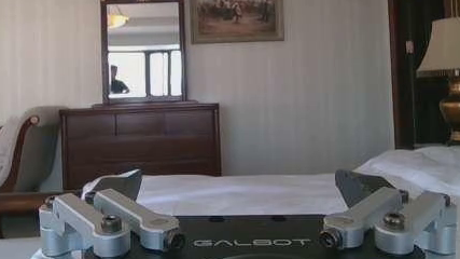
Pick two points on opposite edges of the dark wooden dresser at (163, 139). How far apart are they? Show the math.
Physical size ~ 112.6 cm
Edges: (62, 149), (219, 134)
Size in pixels = sqrt((219 - 62)**2 + (149 - 134)**2) = 158 px
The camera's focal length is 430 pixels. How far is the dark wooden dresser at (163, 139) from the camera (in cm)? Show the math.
Distance = focal length * physical size / size in pixels = 430 * 112.6 / 158 = 306.4 cm
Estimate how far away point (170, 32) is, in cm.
354.3
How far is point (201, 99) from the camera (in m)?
3.58
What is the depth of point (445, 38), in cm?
237.6
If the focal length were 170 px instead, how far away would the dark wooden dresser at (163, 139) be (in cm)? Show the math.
Distance = focal length * physical size / size in pixels = 170 * 112.6 / 158 = 121.2 cm
